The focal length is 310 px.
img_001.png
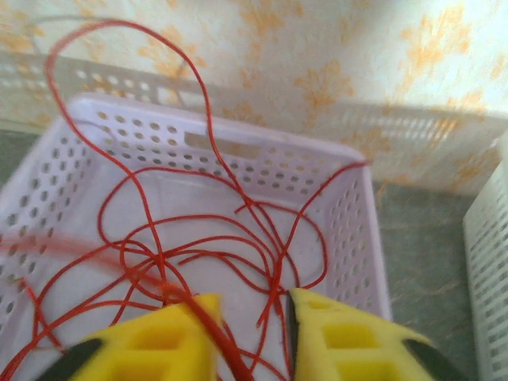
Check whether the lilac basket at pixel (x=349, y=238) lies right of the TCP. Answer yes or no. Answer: Yes.
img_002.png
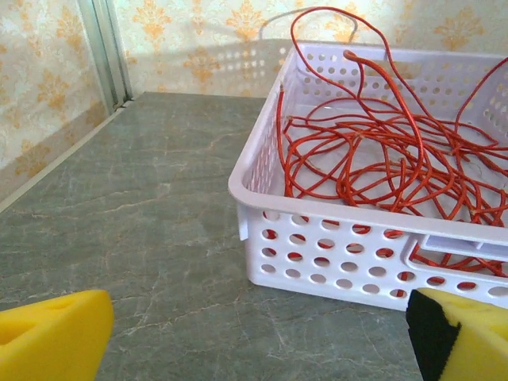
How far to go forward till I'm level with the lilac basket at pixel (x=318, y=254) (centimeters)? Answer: 6.6 cm.
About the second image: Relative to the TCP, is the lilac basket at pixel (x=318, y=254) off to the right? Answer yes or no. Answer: Yes.
